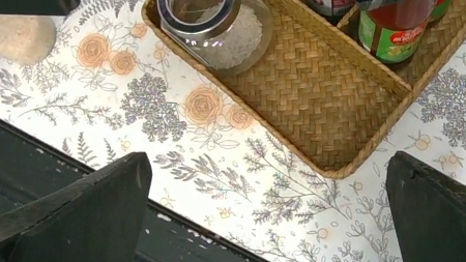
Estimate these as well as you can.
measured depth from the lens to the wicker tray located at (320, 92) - 44 cm.
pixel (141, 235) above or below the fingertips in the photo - Below.
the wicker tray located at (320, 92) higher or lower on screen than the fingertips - Higher.
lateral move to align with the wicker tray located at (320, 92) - Right: 5 cm.
